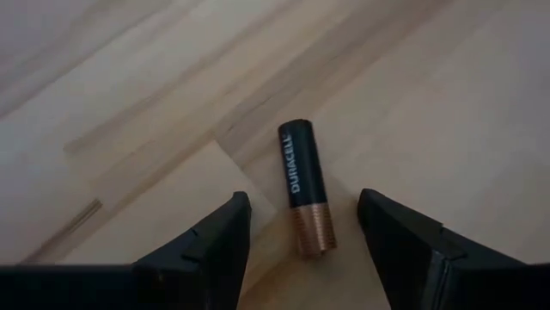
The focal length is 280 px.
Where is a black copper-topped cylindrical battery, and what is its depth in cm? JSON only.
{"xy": [312, 220], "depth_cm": 10.0}
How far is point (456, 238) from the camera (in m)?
0.07
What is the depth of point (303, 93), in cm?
12.0
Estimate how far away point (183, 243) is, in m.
0.07
